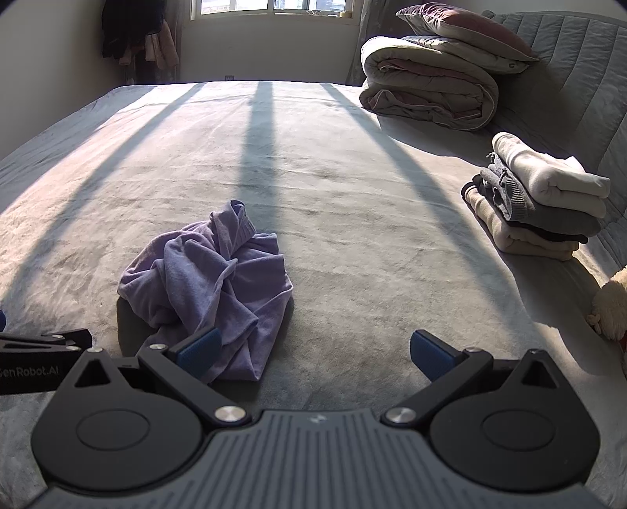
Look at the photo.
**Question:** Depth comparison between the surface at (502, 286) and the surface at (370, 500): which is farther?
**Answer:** surface at (502, 286)

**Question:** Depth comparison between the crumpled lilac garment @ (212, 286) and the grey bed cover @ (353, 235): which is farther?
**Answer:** grey bed cover

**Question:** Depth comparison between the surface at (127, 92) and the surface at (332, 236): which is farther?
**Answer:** surface at (127, 92)

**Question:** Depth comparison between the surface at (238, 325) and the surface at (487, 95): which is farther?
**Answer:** surface at (487, 95)

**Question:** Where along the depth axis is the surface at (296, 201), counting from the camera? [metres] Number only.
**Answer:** 0.423

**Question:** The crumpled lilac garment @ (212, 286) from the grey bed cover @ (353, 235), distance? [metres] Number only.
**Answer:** 0.207

